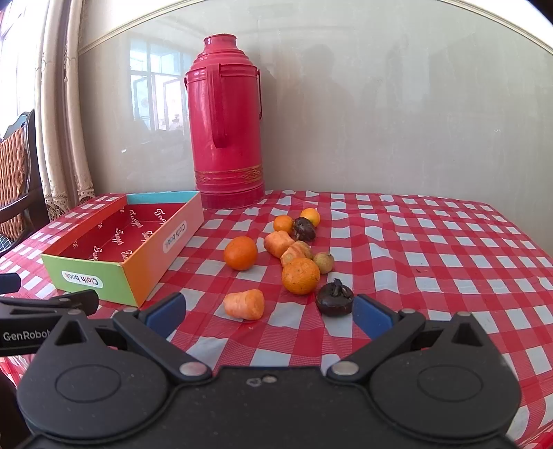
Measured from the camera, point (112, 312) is 23.5 cm away.
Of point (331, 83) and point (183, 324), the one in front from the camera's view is point (183, 324).
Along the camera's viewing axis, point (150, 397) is 4.3 cm out.
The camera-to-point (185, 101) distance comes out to 57.0 cm.
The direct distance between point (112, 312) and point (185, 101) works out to 54.3 cm.
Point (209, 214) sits 48.0 cm from the camera.
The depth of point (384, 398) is 4.3 cm.
